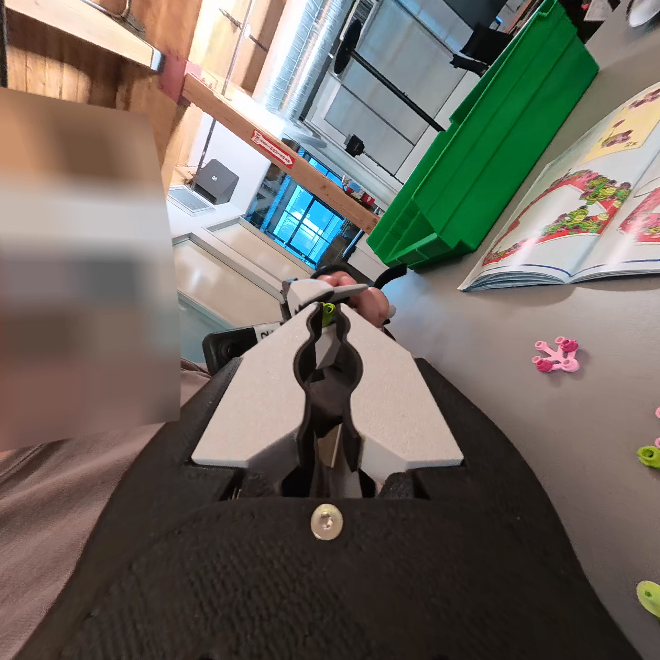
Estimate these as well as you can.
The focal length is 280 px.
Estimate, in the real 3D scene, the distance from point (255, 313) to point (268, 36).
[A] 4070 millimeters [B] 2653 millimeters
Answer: A
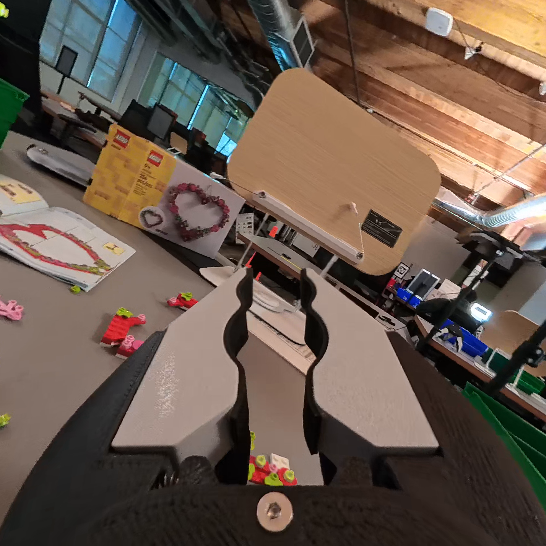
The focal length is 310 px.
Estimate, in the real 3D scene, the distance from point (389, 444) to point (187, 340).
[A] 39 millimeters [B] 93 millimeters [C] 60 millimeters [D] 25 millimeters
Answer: C
